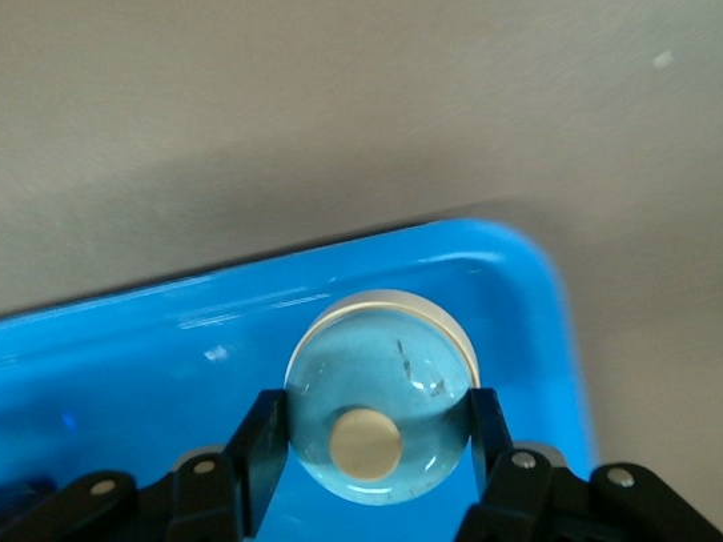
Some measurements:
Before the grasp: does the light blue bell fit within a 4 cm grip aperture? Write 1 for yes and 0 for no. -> 0
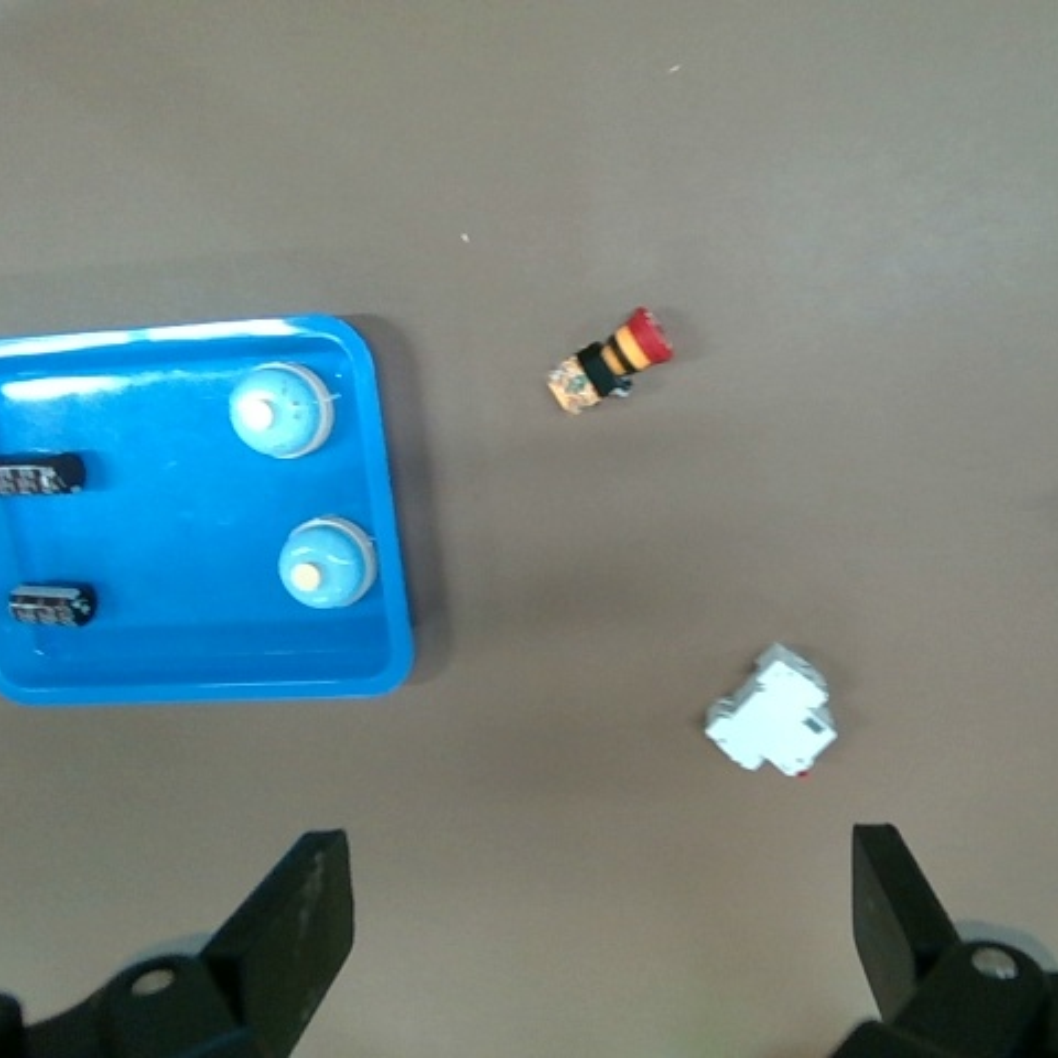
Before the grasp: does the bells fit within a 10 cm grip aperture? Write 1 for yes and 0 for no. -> 1
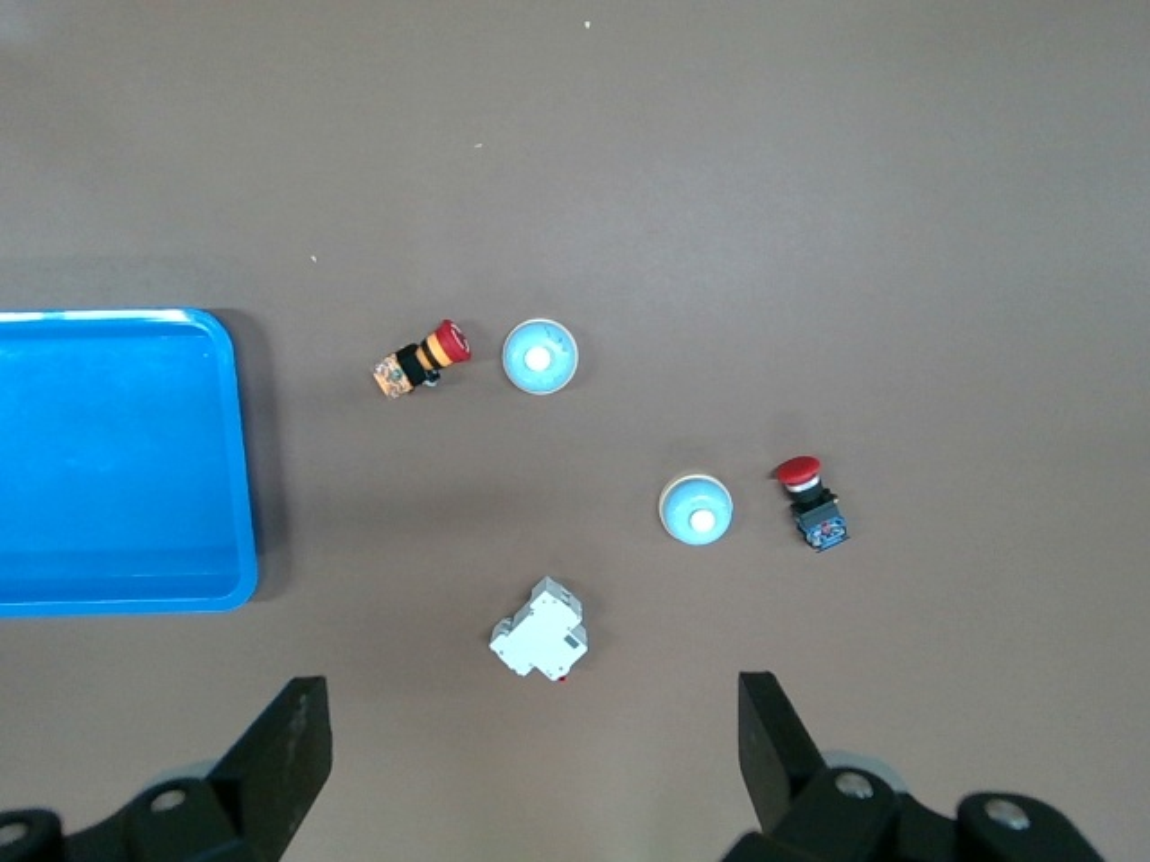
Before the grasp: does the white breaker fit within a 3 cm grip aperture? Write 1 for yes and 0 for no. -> 0
